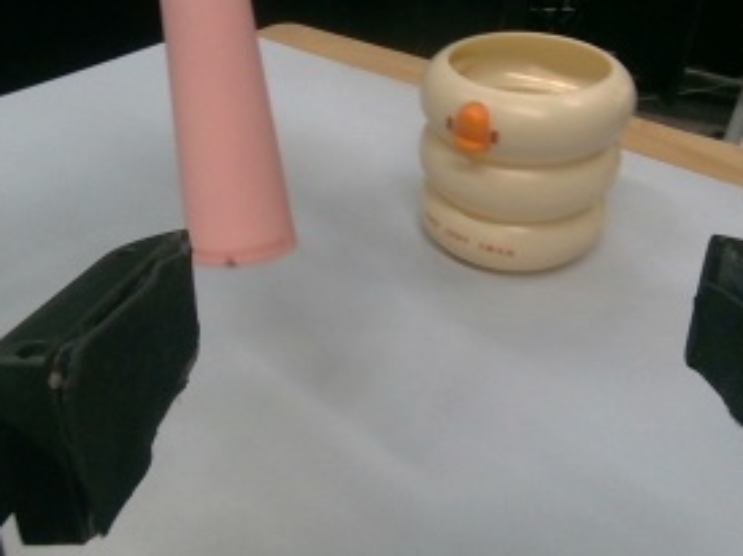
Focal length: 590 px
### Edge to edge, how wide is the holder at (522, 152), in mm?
97 mm.

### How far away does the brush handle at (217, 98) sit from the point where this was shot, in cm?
14.7 cm.

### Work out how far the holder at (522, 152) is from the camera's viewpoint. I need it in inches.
10.2 in.

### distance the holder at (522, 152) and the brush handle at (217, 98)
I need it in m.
0.152 m.

